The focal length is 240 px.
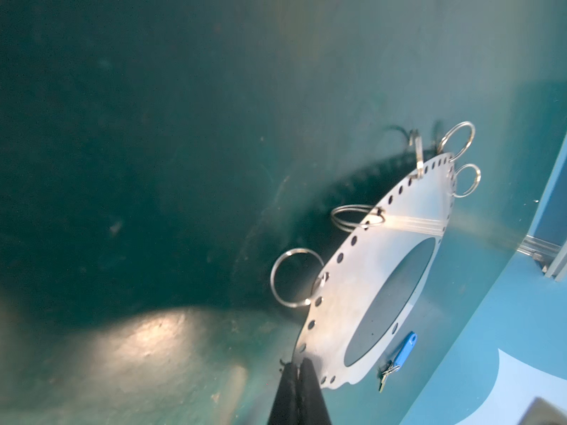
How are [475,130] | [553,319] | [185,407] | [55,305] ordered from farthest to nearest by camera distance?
[553,319], [475,130], [185,407], [55,305]

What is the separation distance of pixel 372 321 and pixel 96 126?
0.635 feet

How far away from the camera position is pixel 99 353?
0.231 ft

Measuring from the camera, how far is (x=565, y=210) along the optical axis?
1.408ft

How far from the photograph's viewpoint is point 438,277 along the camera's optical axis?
244mm

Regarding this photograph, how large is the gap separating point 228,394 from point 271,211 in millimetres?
88

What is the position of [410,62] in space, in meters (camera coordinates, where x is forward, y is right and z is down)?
(0.104, 0.055, -0.059)

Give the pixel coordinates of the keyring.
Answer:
(359, 208)

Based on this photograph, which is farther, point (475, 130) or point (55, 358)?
point (475, 130)

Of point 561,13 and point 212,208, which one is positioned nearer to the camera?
point 212,208

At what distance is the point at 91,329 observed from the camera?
0.221 ft

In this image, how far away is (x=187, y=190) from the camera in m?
0.070

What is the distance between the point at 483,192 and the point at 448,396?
1.731ft

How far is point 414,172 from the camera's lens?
0.131 m

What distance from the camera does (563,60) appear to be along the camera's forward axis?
21.8 centimetres

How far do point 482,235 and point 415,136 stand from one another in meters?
0.258

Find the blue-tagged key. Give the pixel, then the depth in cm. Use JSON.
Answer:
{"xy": [405, 350], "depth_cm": 25.7}

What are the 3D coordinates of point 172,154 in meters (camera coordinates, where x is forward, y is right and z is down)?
(0.065, -0.029, -0.013)

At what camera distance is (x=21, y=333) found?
0.059 metres
